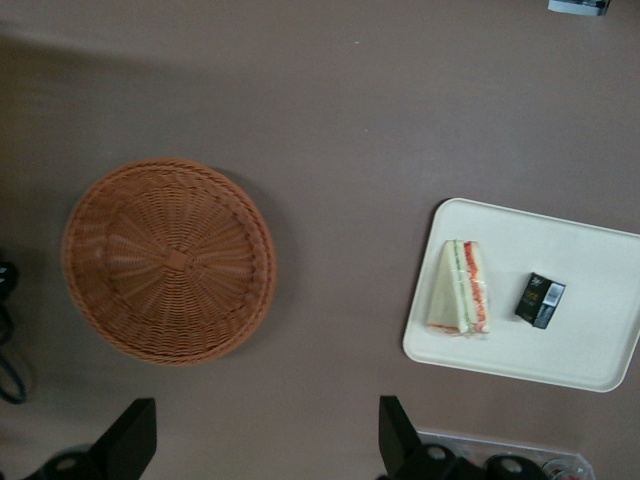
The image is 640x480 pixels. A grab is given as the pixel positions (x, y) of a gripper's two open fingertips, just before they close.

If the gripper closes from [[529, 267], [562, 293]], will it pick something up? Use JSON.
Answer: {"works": true}

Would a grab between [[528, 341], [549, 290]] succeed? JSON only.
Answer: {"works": false, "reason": "finger_hits_object"}

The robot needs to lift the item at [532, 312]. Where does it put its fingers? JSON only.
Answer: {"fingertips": [[525, 324], [548, 273]]}

